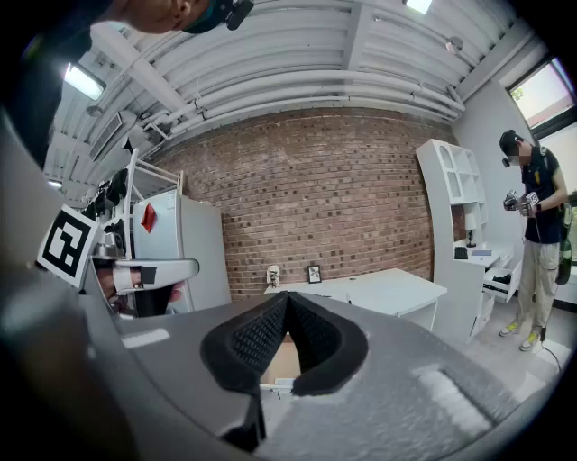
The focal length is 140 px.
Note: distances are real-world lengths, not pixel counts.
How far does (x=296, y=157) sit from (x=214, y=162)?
84.9 centimetres

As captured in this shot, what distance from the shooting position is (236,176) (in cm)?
121.4

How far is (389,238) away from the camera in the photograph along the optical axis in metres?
1.075

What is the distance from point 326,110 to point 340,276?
1.684 meters

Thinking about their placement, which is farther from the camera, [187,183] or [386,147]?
[187,183]

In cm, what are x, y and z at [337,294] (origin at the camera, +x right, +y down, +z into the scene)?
(32.8, 44.9, 81.5)

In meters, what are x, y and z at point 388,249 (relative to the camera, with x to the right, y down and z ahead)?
(0.917, 0.210, 1.074)

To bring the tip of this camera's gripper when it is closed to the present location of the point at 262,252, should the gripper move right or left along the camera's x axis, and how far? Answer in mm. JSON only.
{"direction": "left", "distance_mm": 214}

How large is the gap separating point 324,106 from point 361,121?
424 mm

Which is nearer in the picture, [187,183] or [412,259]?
[412,259]

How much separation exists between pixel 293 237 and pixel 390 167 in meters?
1.177

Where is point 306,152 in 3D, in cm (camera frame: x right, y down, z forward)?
(17.6, -68.9, 116.0)

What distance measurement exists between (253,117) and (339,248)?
1.598 meters

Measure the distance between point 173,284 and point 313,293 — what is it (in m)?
0.912

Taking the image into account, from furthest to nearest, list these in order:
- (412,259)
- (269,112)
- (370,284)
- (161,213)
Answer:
(269,112)
(412,259)
(370,284)
(161,213)

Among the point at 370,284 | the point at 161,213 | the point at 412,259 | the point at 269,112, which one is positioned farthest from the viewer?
the point at 269,112

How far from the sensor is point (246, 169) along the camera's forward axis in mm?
1206

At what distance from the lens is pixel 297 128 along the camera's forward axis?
1176 mm

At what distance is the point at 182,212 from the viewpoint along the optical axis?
0.701 m

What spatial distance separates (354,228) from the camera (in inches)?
43.66

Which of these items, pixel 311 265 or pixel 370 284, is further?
pixel 311 265

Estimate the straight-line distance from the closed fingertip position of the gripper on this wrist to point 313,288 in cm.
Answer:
98.2

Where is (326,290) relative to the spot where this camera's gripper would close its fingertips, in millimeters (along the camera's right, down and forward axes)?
(287, 404, 801)

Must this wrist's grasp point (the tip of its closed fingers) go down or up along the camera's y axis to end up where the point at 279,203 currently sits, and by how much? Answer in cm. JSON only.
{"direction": "up", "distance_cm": 25.4}

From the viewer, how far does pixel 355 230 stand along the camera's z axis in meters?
1.108

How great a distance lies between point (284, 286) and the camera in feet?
3.546

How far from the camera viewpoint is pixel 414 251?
1043 mm
